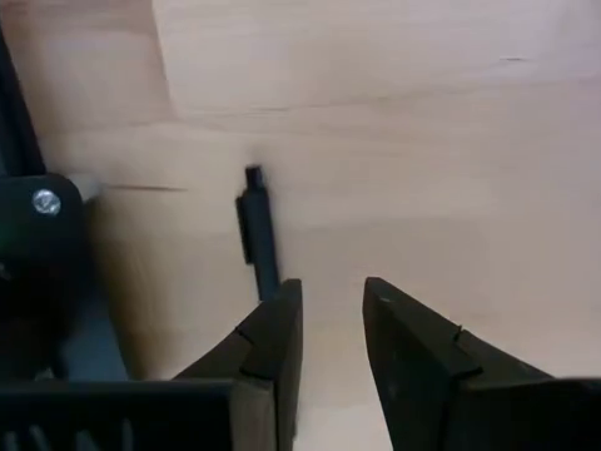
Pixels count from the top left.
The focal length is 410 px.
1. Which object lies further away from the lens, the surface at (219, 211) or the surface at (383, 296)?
The surface at (219, 211).
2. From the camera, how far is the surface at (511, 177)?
About 0.157m.
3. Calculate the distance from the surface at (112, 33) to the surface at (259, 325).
About 0.129m.
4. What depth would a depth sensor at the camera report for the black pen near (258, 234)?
About 0.167m.
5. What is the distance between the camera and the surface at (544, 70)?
About 0.144m.
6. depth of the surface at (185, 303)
About 0.186m.
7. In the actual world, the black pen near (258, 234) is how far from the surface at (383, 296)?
About 0.084m.
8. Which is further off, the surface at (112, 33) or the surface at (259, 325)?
The surface at (112, 33).
